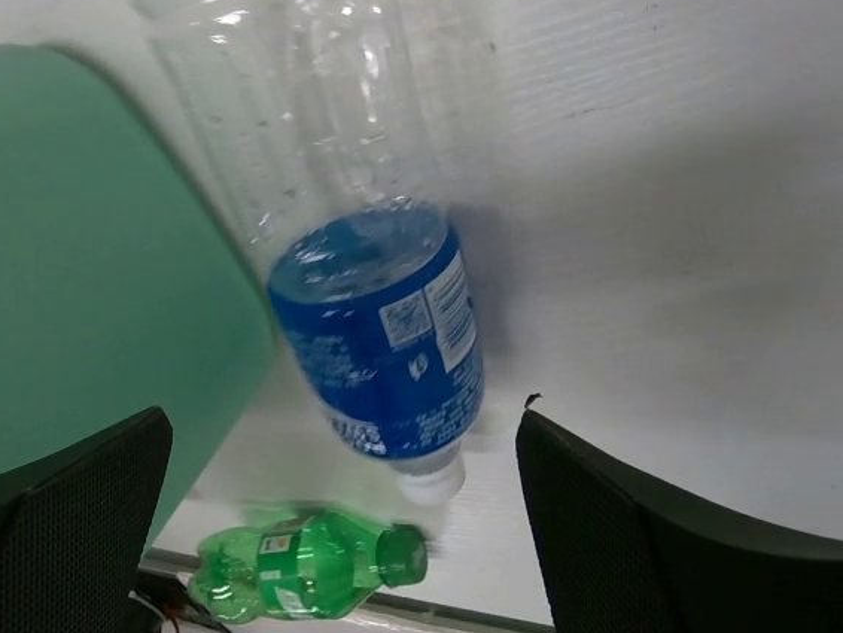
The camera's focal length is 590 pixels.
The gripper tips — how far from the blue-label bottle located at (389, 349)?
33 mm
